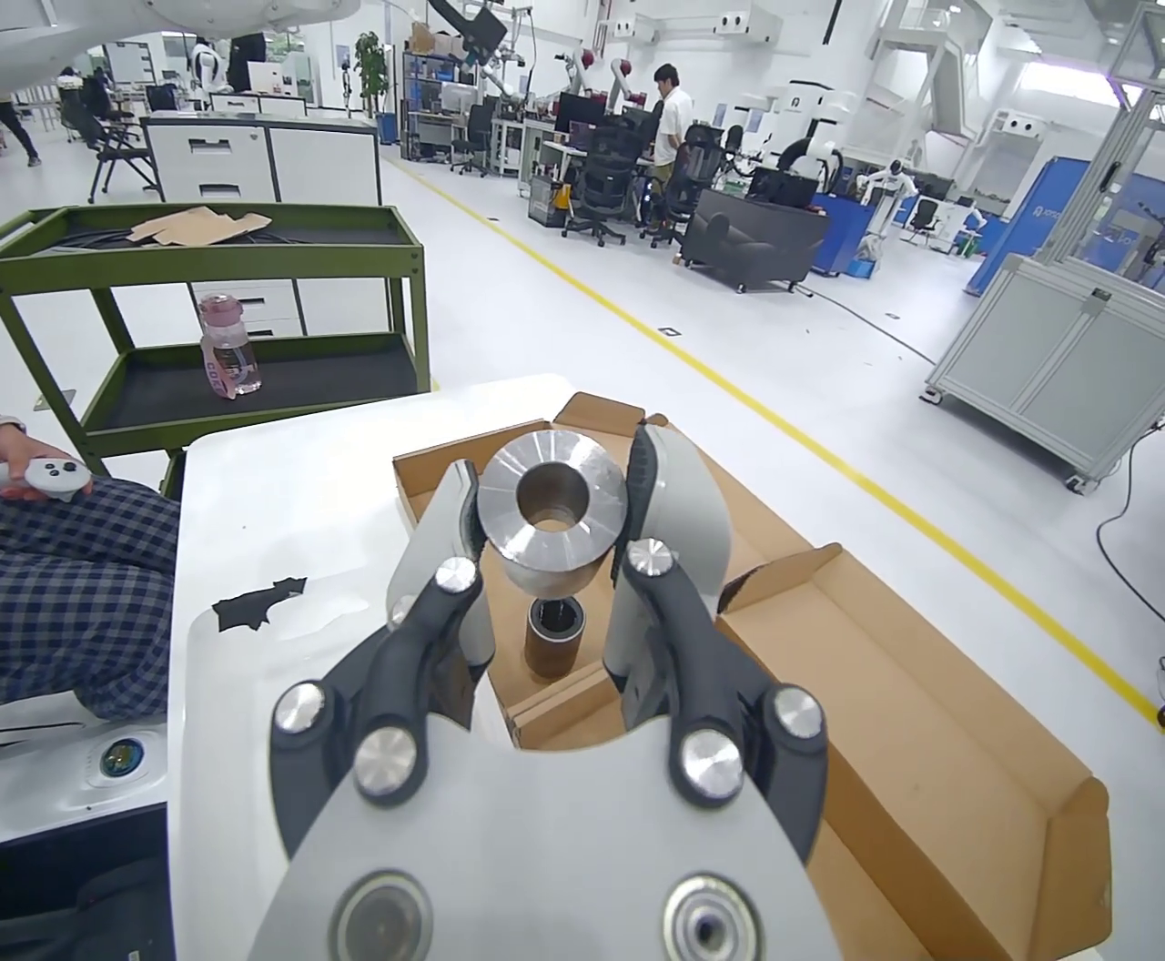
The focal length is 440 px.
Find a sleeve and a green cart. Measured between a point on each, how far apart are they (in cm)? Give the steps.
Sleeve: at (552, 637), depth ≈ 36.5 cm
Green cart: at (316, 379), depth ≈ 104.7 cm
Offset across the image ≈ 68.7 cm
Depth offset = 104.7 - 36.5 = 68.2 cm
Straight-line distance = √(offset across the image² + depth offset²) = √(68.7² + 68.2²) = 96.8 cm
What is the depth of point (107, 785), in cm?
46.6
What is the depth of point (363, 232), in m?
0.96
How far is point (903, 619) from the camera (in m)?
0.47
